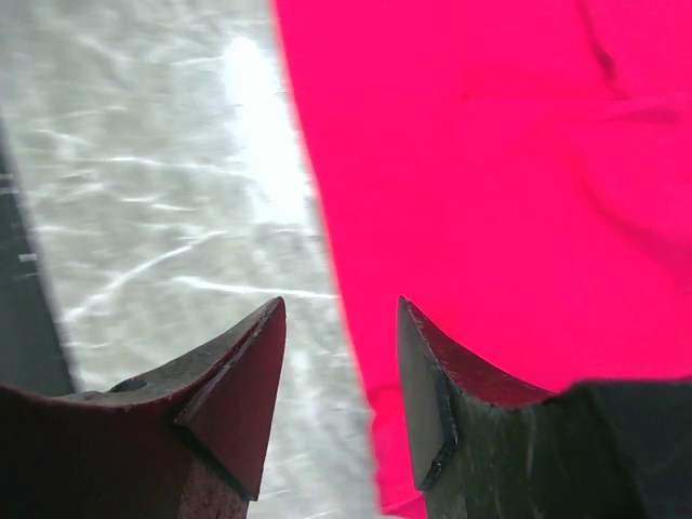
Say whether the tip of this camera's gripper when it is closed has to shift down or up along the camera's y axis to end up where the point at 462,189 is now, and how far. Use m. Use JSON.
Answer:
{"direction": "up", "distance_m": 0.059}

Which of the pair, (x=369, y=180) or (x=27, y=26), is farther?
(x=27, y=26)

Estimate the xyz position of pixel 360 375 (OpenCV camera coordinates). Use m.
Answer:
(0.004, 0.078, 0.280)

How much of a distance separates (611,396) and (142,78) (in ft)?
1.113

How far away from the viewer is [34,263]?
317 millimetres

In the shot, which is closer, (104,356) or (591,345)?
(591,345)

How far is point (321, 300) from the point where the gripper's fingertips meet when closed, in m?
0.134

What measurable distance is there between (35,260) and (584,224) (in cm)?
38.2

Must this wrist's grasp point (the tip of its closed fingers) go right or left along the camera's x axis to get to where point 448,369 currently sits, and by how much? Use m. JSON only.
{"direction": "right", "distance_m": 0.024}

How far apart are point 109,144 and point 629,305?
355mm

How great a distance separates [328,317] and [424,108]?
14.5 cm

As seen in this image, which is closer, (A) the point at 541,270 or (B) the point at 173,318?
(A) the point at 541,270

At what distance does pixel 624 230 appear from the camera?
24.1 centimetres

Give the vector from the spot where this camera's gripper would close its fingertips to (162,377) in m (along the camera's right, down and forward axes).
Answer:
(-0.032, 0.005, -0.068)

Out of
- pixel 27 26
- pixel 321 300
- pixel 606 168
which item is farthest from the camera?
pixel 27 26

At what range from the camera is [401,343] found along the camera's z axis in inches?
5.38

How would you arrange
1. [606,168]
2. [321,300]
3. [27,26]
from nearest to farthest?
[606,168], [321,300], [27,26]

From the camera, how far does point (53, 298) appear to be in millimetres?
317

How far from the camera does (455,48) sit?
25.3 cm

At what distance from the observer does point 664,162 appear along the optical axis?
232 millimetres

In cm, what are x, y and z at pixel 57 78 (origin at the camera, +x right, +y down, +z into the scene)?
(-21.6, -13.0, 30.6)

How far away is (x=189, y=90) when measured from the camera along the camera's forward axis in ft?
0.948

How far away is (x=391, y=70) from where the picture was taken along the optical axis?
0.260m

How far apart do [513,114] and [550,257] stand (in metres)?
0.087

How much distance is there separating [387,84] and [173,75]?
0.489ft

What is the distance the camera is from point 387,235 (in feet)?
0.869

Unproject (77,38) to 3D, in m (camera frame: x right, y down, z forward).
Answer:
(-0.199, -0.157, 0.301)
